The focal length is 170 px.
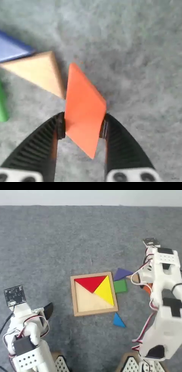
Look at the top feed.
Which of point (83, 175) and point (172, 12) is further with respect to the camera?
point (83, 175)

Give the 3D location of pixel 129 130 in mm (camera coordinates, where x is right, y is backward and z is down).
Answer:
(31, -142, 32)

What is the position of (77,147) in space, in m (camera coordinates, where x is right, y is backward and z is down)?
(-0.011, -0.151, 0.049)

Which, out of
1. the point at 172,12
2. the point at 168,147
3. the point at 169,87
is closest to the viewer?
the point at 172,12

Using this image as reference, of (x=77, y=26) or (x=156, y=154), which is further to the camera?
(x=156, y=154)

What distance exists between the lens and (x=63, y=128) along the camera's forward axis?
0.369 ft

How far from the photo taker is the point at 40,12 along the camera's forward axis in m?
0.10

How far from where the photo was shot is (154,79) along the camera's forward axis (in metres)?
0.12

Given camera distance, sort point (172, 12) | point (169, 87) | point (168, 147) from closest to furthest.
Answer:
1. point (172, 12)
2. point (169, 87)
3. point (168, 147)

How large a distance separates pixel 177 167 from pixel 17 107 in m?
0.15

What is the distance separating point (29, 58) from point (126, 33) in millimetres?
62

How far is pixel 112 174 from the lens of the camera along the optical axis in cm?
7.6

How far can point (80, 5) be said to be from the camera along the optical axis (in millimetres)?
100

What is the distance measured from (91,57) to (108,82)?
0.87 inches

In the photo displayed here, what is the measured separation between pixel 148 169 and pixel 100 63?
6.8 centimetres

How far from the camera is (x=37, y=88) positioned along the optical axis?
125 millimetres

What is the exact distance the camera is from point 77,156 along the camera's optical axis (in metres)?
0.16

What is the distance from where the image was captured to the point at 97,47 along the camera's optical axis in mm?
111

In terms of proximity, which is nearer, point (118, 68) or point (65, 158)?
point (118, 68)

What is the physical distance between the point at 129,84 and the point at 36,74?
64mm

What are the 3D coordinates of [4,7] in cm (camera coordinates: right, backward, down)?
(-5.2, -10.1, -5.0)

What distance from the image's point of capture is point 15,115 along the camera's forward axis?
0.448 ft

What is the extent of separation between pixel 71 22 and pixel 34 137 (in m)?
0.07
